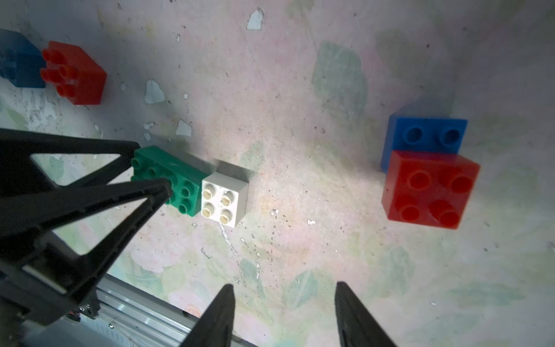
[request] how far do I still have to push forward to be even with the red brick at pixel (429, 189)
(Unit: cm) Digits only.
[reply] 1.9
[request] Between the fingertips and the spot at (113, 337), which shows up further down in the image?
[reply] the spot at (113, 337)
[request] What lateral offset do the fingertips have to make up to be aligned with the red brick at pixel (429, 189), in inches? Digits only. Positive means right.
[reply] +2.8
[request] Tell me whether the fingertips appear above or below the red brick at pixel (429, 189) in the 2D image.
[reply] below
